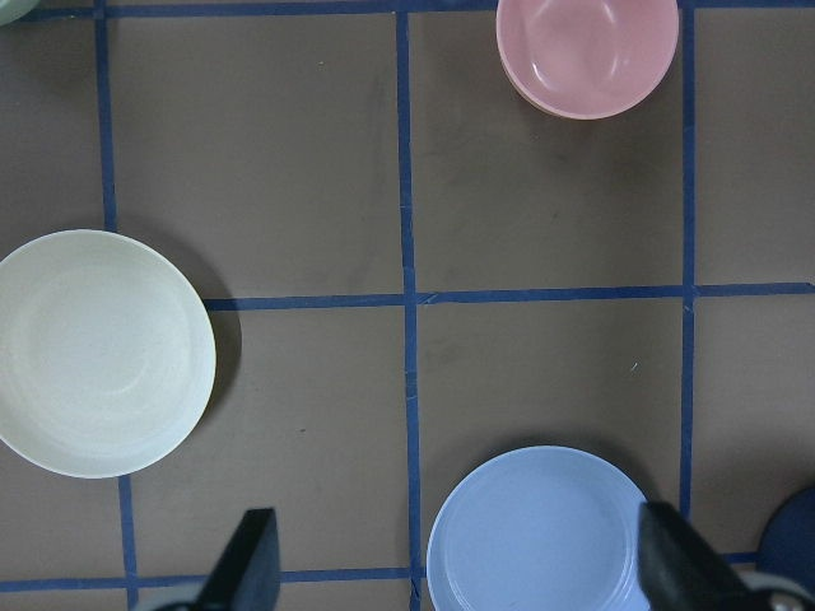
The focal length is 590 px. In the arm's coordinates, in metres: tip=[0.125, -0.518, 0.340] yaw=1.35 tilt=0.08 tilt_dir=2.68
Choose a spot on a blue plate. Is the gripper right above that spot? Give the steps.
Blue plate: pixel (540, 530)
Going straight down, the gripper lands at: (418, 368)
Offset right in the image ≈ 0.104 m
Offset up in the image ≈ -0.146 m
Image right, in the arm's axes = (cos(yaw), sin(yaw)) = (cos(1.35), sin(1.35)) = (0.219, 0.976)
Image up, in the arm's axes = (-sin(yaw), cos(yaw)) = (-0.976, 0.219)
Move = offset right · image right + offset up · image up = 0.104 · (0.219, 0.976) + (-0.146) · (-0.976, 0.219) = (0.165, 0.070) m
Target = tip + move = (0.125, -0.518) + (0.165, 0.070) = (0.290, -0.448) m
Distance to move = √(0.165² + 0.070²) = 0.179 m
Lined up (within 0.02 m)? 0.179 ≥ 0.02, so no
